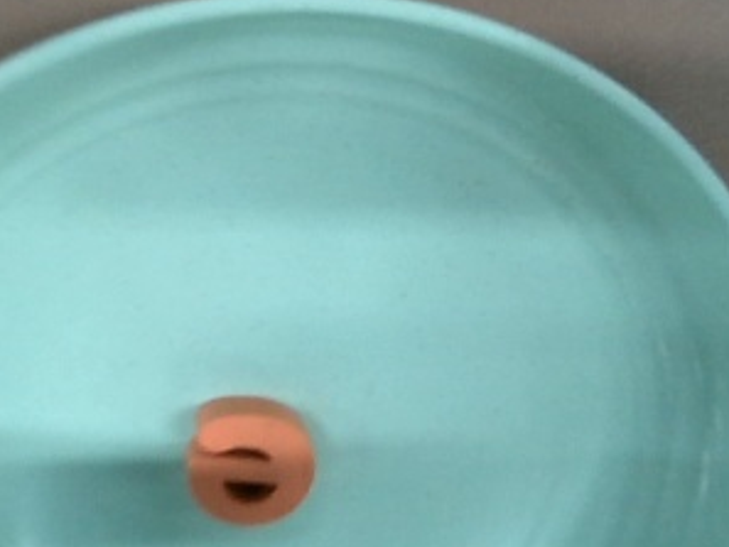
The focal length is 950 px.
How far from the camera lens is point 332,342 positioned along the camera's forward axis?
0.188 metres

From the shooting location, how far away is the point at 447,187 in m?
0.178

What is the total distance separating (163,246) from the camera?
0.174m

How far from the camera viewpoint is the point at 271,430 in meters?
0.188

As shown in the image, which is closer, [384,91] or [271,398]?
[384,91]

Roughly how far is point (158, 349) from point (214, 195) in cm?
3.3

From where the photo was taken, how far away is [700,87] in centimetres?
18.7

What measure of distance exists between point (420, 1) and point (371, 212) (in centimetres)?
4.0

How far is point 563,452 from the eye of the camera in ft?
0.675

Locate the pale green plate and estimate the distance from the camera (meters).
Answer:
(263,192), 0.173 meters

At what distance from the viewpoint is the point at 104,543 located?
0.196 metres

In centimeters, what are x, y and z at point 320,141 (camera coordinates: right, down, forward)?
(-0.8, -2.4, 17.0)

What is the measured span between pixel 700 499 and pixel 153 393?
0.116 meters

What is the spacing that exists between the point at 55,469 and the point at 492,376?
90 millimetres

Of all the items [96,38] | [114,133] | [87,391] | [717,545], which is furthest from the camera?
[717,545]

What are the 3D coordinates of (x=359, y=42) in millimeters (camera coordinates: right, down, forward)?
(-1, -38, 155)

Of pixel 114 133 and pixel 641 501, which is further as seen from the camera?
pixel 641 501

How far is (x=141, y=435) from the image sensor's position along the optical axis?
18.9 cm
